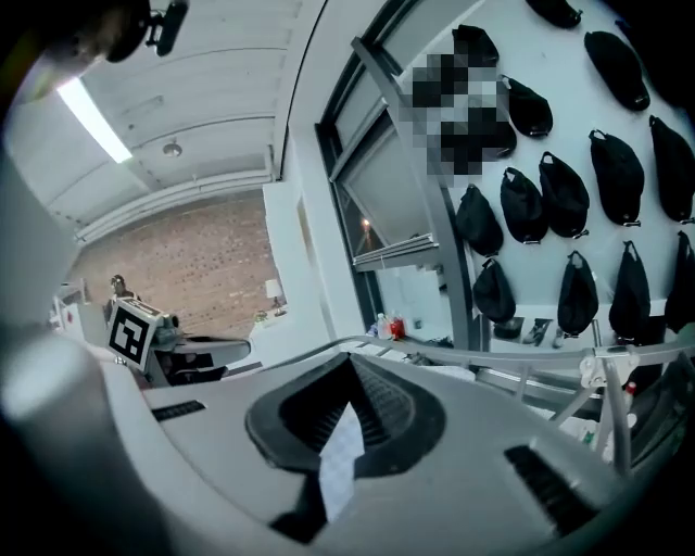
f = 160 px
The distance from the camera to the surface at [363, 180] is 1.2 meters.
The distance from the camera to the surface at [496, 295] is 0.5 meters.
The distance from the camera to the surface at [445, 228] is 0.6 meters.
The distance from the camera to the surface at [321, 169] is 1.4 meters.
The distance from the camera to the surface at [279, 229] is 1.2 meters.
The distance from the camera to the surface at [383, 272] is 1.4 meters.
